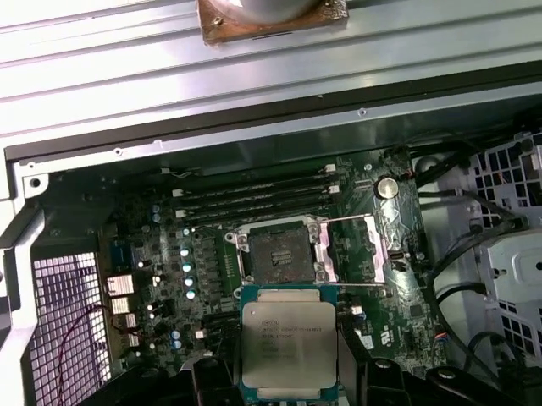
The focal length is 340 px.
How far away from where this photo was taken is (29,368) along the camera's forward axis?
192 millimetres

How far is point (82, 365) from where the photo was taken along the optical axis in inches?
9.99

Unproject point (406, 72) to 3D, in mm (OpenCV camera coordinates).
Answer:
(146, -143, 354)

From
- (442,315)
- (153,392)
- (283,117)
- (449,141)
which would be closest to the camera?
(153,392)

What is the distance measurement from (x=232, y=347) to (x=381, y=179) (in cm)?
24.8

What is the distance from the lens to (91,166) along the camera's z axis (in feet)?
0.62

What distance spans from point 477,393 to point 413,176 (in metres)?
0.26

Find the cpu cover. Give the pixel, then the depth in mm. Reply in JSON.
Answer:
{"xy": [348, 248], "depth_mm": 330}

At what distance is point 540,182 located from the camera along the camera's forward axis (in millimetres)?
256

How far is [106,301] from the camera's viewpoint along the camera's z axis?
0.30m

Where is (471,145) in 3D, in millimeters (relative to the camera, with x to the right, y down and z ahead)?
(194, -58, 320)

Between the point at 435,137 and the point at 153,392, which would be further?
the point at 435,137

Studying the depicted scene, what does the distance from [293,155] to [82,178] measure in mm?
175

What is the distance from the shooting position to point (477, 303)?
1.111 feet

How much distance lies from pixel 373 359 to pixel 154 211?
26.5 cm

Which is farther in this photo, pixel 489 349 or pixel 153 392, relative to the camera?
pixel 489 349

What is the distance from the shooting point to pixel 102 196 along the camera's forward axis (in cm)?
27.1

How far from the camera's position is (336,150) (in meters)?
0.32
